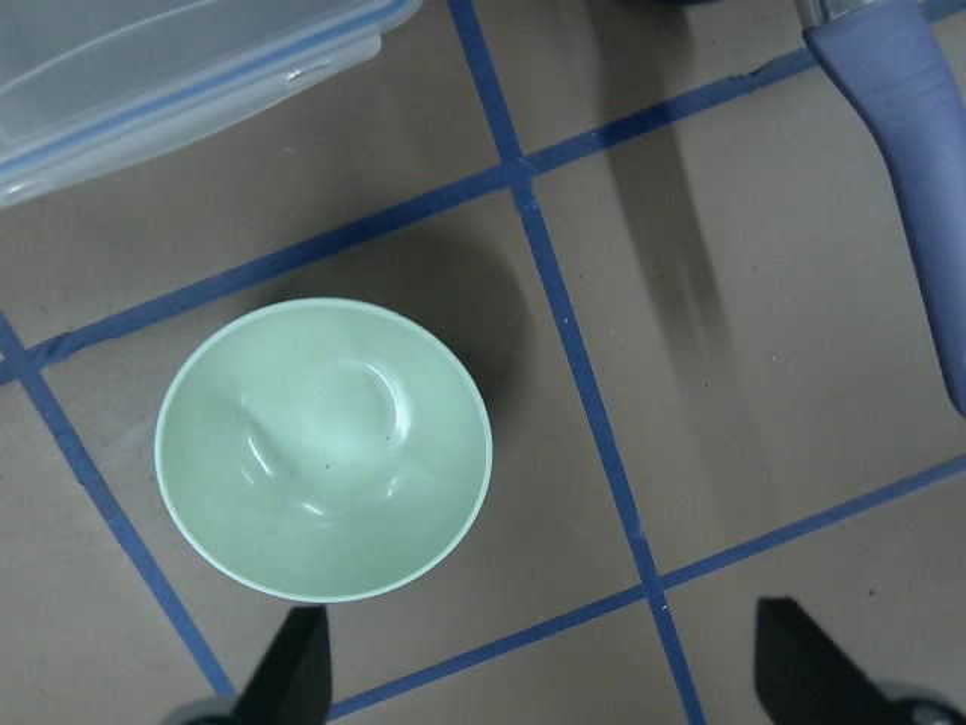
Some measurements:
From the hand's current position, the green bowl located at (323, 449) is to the left.
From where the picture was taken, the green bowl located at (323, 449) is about 33.8 centimetres away.
